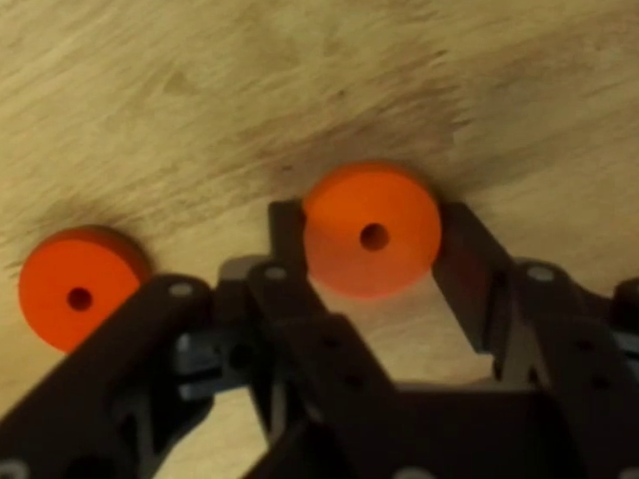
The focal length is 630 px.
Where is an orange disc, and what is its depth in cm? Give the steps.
Pixel: (371, 209)
Opposite edges: (370, 162), (374, 297)
Size in pixels = √((374 - 370)² + (297 - 162)²) = 135 px
Physical size ≈ 3.5 cm
Depth = focal length · physical size / size in pixels = 630 · 3.5 / 135 = 16.3 cm
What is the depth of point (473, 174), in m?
0.166
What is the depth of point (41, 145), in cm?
17.3
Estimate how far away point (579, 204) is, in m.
0.166
